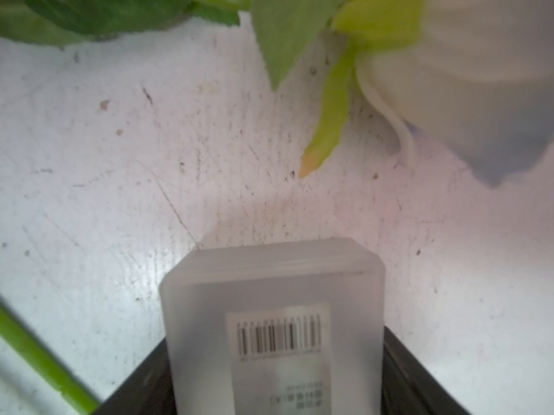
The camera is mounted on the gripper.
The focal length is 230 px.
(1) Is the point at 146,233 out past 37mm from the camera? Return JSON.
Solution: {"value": true}
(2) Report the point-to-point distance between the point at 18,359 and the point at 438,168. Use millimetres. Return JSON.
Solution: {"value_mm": 188}
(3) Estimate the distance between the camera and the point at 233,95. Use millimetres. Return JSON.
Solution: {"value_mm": 86}
